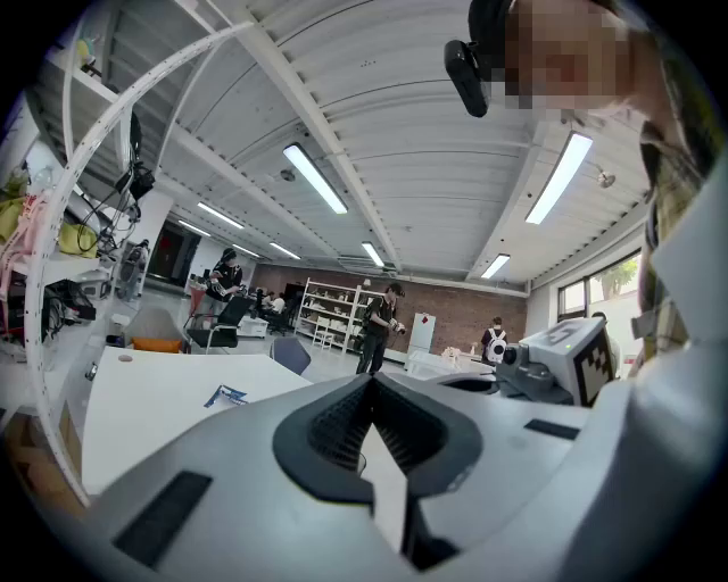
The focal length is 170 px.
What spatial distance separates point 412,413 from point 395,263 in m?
4.645

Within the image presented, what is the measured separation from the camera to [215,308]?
7.105ft

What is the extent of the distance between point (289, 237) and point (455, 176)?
178.15 inches

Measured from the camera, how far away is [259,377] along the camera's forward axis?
0.651 metres

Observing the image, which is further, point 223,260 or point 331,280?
point 331,280

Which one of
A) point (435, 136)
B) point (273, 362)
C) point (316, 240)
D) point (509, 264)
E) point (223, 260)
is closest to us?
point (273, 362)

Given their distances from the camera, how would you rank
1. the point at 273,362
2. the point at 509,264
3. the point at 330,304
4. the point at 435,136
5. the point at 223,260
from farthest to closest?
the point at 330,304 > the point at 509,264 > the point at 223,260 > the point at 435,136 > the point at 273,362

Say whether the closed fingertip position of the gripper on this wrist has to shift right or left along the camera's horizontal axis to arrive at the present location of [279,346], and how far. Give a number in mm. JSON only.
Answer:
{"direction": "left", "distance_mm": 665}

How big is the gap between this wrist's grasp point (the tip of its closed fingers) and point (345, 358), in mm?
4366

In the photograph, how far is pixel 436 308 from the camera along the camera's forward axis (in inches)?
184.90

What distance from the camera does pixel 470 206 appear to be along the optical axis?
6.805 feet

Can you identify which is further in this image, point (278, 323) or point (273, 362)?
point (278, 323)

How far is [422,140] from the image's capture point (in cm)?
136.6

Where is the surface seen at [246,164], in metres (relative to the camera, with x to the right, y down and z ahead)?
(-1.898, -1.983, 2.017)

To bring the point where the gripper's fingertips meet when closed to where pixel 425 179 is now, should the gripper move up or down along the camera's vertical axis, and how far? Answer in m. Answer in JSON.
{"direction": "up", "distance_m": 1.439}

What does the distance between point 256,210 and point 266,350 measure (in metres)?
3.189

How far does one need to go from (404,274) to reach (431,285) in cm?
88.2

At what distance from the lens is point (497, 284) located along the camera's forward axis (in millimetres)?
4123

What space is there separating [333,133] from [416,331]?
4261 mm

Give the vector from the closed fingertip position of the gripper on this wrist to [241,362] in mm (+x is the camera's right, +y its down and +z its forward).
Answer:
(-645, 319, 615)

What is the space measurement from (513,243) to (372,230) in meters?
2.730

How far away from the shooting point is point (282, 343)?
4.019 ft

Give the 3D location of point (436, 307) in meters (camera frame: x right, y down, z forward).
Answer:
(2.003, 0.522, 4.707)

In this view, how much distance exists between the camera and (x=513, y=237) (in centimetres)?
231.5

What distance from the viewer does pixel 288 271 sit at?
234.81 inches

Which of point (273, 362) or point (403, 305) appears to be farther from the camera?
point (403, 305)

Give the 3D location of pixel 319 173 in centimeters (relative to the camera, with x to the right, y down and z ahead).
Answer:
(-54.6, -134.0, 171.7)
